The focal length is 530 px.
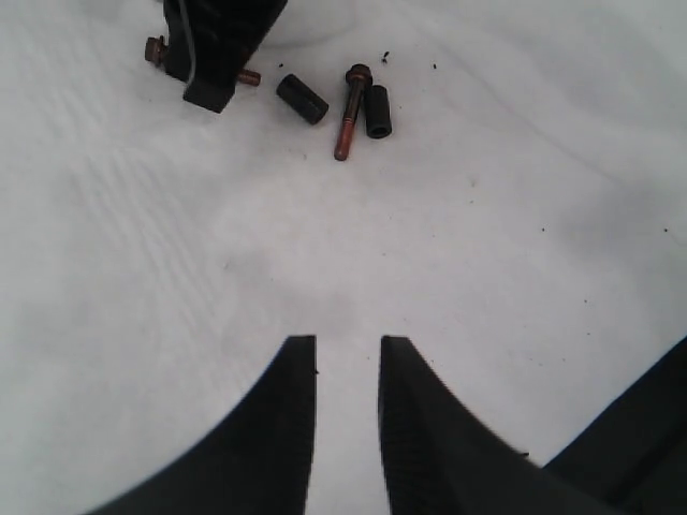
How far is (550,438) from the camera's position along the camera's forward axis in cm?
32.4

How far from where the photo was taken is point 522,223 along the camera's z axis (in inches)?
15.21

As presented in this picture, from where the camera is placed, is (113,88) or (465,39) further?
(465,39)

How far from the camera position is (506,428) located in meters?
0.320

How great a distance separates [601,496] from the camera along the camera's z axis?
31.7 cm

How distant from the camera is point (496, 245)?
0.373 m

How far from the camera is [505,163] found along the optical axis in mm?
406

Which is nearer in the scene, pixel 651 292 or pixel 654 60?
pixel 651 292

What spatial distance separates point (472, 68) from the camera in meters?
0.441

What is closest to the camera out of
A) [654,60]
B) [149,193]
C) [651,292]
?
[149,193]

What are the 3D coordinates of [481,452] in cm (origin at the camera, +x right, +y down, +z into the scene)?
(1.9, 3.0, 7.3)

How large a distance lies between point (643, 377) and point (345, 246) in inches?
8.61

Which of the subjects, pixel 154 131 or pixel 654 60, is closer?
pixel 154 131

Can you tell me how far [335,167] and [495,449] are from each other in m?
0.305

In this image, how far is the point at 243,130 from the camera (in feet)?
1.187

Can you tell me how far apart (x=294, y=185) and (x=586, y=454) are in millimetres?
248

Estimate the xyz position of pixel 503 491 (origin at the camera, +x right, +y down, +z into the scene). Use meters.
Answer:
(0.019, 0.030, 0.063)

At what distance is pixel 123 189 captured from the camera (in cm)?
32.4

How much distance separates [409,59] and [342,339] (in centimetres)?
23.8

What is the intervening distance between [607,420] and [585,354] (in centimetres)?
4.1

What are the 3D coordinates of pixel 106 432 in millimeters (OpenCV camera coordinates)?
(-120, 100, 269)

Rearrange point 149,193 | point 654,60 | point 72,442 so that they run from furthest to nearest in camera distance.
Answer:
point 654,60 → point 149,193 → point 72,442

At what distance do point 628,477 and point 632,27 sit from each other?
0.408 m
